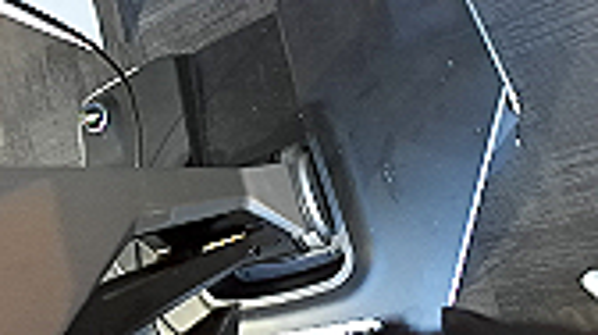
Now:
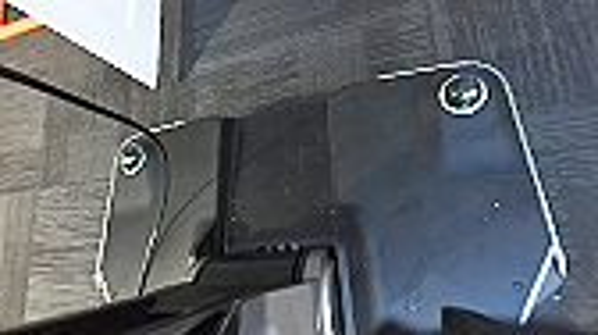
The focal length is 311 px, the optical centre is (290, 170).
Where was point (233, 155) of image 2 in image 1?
[194, 89]
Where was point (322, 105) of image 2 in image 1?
[272, 18]
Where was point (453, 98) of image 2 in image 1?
out of view
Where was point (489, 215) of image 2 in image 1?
[445, 75]
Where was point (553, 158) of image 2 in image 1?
[506, 28]
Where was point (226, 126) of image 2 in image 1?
[181, 64]
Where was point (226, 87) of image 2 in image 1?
[175, 36]
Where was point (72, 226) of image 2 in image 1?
hidden
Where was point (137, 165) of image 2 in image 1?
[102, 121]
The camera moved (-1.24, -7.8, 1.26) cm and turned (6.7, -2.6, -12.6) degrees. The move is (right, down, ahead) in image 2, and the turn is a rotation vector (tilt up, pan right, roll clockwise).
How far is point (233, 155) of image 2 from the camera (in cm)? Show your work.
Match in image 1: (194, 89)
Lens distortion: small
Without the rotation = (194, 89) rotated by (-6.7, 2.6, 12.6) degrees = (227, 111)
Parallax in y = 111 - 155 = -44 px
Pixels from centre = 111 - 170 = -59 px
Depth = (focal length * move down - pixels from centre * move ahead) / parallax = (311 * (-7.8) - (-59) * 1.26) / (-44) = (-2425.8 - (-74.34)) / (-44) = -2351.46 / (-44) = 53.4 cm
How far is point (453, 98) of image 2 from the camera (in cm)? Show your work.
Match in image 1: out of view, so can't triangulate
Estimated depth ~ 40.7 cm
